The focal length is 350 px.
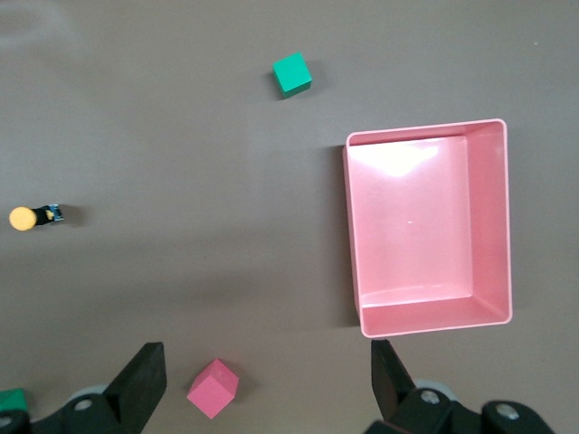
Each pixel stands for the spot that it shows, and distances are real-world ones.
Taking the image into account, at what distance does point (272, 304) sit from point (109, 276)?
0.30 meters

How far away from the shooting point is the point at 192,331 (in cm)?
65.4

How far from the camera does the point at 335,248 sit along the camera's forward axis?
63.7 cm

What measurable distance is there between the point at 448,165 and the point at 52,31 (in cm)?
71.9

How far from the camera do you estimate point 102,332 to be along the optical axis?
0.65 m

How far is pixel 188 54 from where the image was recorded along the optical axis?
59.2 centimetres

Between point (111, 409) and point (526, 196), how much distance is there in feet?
2.34

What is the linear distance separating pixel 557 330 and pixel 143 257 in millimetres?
790

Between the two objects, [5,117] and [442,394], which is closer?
[442,394]

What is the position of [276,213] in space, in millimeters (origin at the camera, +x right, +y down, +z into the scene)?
(-27, -8, 628)

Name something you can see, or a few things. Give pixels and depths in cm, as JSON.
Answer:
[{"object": "button", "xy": [32, 217], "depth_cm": 51.4}, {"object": "red cube", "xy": [213, 388], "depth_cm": 58.4}, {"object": "green cube", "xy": [291, 73], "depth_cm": 55.0}]

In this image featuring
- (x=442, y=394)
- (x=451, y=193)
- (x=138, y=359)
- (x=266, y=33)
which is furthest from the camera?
(x=451, y=193)

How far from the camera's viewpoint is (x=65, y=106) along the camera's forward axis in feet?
1.97

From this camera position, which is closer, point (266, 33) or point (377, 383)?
point (377, 383)

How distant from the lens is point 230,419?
2.225 feet

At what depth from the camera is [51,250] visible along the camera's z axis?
2.074 ft

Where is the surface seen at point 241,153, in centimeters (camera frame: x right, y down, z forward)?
(-8.9, -11.4, 61.4)

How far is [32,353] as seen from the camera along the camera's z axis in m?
0.66
